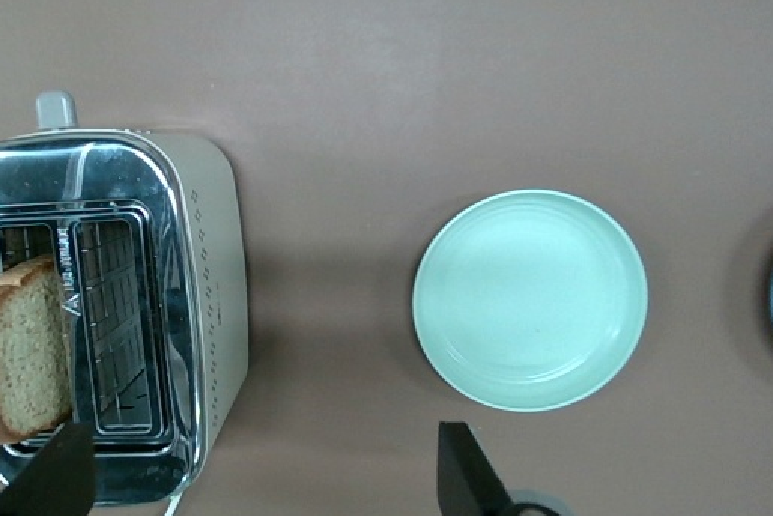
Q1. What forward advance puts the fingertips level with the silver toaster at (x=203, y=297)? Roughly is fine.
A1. 21cm.

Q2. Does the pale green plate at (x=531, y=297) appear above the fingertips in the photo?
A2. Yep.

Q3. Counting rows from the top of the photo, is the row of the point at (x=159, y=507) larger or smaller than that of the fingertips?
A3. Larger.

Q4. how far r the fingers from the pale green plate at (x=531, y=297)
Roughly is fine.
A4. 41cm.

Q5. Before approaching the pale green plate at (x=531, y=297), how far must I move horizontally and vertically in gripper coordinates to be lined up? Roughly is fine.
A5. Right 21cm / down 4cm.

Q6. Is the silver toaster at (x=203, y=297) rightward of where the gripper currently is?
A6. Nope.

